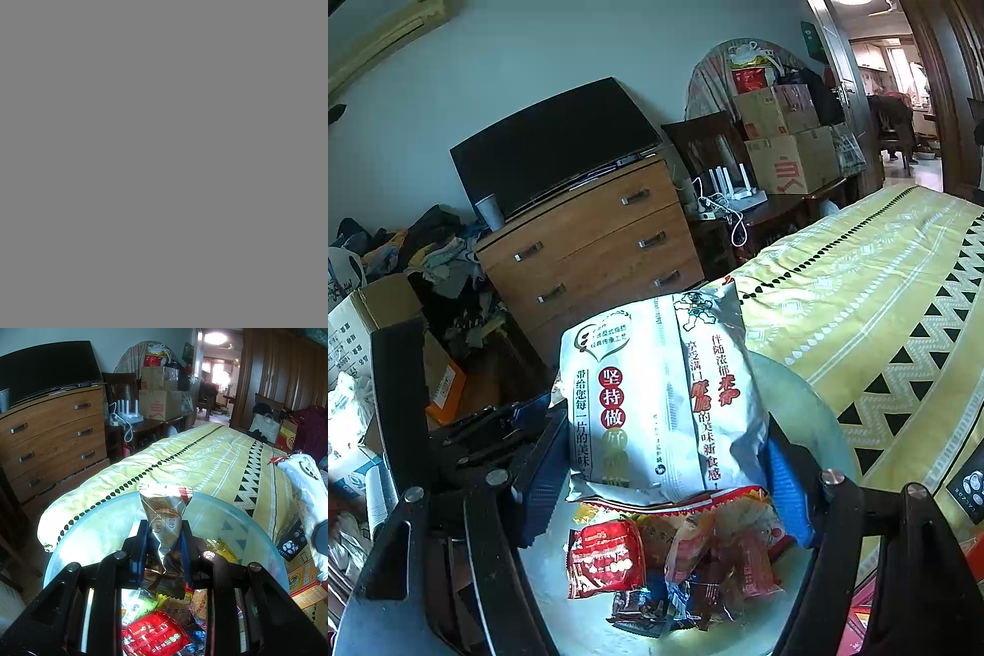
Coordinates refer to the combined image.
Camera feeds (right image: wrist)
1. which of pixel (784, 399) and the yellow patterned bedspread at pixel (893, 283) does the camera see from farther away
the yellow patterned bedspread at pixel (893, 283)
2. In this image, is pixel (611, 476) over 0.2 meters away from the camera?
no
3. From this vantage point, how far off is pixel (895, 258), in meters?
0.511 meters
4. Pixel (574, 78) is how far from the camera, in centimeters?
107.0 centimeters
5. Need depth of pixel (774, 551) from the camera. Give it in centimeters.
22.3 centimeters
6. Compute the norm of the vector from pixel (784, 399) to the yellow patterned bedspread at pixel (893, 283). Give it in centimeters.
43.1 centimeters
